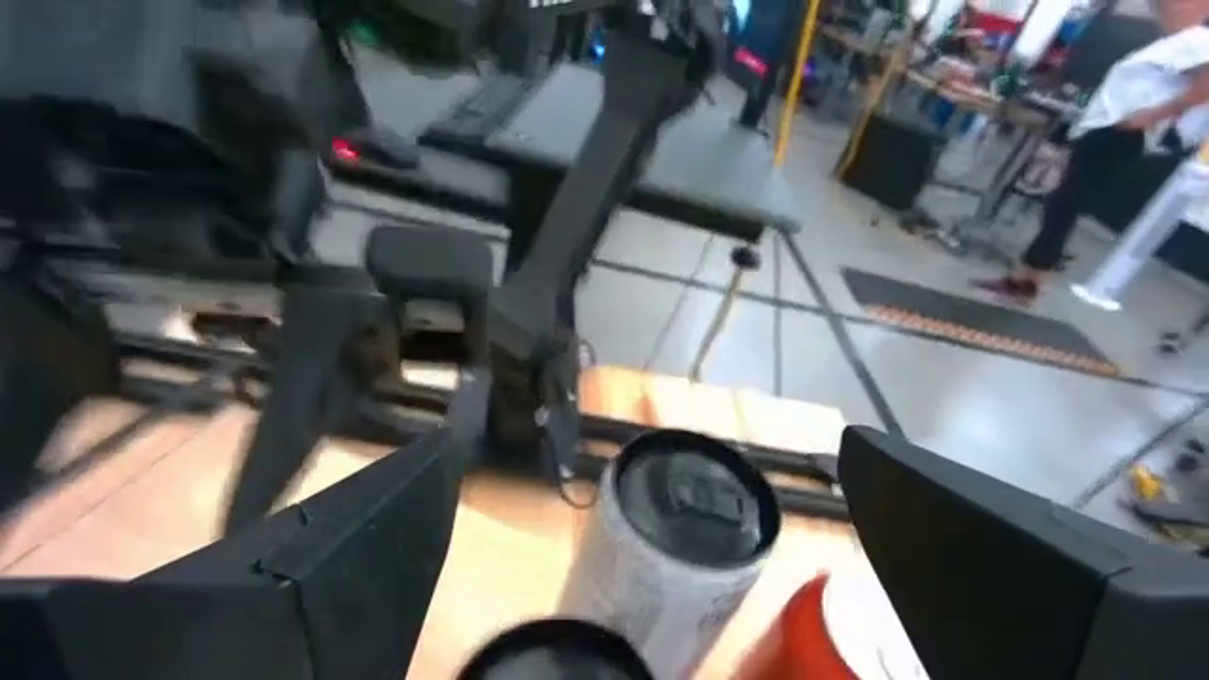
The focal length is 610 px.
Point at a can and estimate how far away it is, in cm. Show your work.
Position in the image: (682, 529)
Endpoints: (597, 497), (743, 596)
Span in the image = sqrt((743 - 597)^2 + (596 - 497)^2) = 176 px
Physical span: about 4.9 cm
Distance from the camera = focal length * physical span / span in the image = 610 * 4.9 / 176 = 17.0 cm
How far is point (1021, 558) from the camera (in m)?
0.07
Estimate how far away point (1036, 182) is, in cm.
394.8
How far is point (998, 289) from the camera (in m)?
3.55
